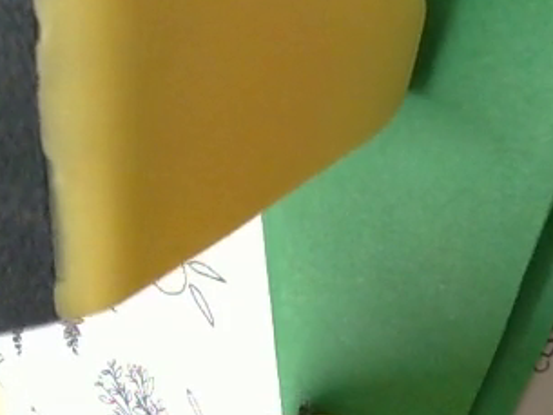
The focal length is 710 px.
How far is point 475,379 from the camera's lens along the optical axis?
0.249ft

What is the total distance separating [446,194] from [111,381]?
75mm

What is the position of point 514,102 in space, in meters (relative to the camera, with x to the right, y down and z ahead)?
(0.023, -0.010, 0.067)

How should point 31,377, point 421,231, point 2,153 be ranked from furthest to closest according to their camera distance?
point 31,377
point 421,231
point 2,153

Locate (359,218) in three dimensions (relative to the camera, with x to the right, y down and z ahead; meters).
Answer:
(0.010, 0.001, 0.081)

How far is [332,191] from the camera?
0.082 m

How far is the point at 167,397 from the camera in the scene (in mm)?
114

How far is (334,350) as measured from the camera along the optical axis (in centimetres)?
8.7

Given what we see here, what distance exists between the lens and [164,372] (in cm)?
11.4

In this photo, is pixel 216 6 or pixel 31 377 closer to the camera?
pixel 216 6

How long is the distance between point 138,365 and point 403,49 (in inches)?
2.88

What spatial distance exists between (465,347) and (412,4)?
0.119 feet

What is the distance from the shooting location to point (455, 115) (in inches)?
2.78

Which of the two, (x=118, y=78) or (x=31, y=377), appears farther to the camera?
(x=31, y=377)

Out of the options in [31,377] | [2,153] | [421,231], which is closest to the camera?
[2,153]

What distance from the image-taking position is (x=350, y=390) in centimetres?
8.7

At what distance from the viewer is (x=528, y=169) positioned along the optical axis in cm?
6.7

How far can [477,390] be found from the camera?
0.076m

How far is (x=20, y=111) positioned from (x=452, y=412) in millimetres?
58

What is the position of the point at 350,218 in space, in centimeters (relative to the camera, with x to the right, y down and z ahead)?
(0.9, 0.1, 8.2)

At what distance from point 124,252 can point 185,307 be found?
5.9 cm

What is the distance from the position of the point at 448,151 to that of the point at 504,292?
0.015m
